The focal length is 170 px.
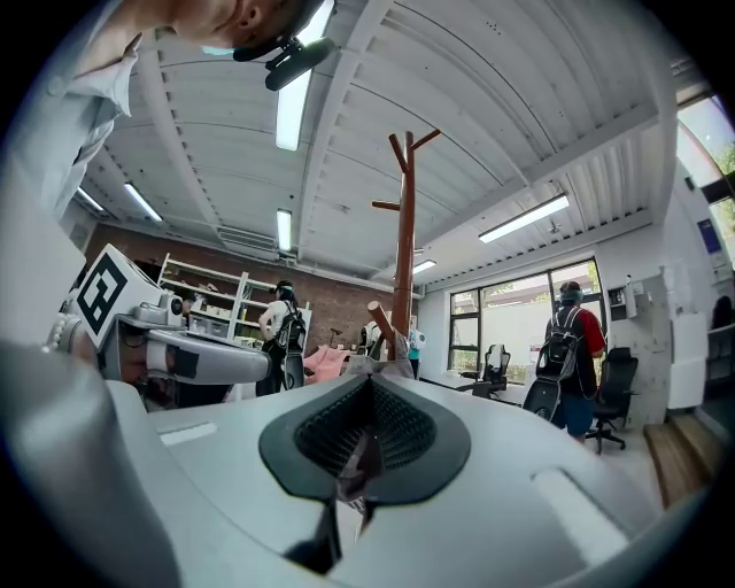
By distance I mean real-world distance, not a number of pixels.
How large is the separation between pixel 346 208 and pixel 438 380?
4.513 m

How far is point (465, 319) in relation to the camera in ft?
13.322

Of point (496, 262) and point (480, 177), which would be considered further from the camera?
point (496, 262)

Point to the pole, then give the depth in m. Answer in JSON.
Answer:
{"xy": [405, 241], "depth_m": 0.314}

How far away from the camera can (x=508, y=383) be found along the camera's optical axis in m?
2.745

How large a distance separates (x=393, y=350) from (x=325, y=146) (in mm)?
1855

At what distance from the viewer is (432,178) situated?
1710mm

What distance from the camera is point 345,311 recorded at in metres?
4.605

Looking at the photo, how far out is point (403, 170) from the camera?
361mm

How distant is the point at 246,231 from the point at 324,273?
2068 millimetres

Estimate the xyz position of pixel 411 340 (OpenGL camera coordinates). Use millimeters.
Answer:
(923, -1074, -3613)

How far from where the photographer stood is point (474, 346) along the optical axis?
12.089 ft

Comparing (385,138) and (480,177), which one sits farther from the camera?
(480,177)

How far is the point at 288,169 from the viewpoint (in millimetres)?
1749

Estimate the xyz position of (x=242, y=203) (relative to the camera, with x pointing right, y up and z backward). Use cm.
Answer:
(-209.1, 144.5, -233.2)

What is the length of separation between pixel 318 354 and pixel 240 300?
1971 mm

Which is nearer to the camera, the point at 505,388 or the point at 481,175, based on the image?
the point at 481,175

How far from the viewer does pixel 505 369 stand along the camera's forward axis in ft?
8.303
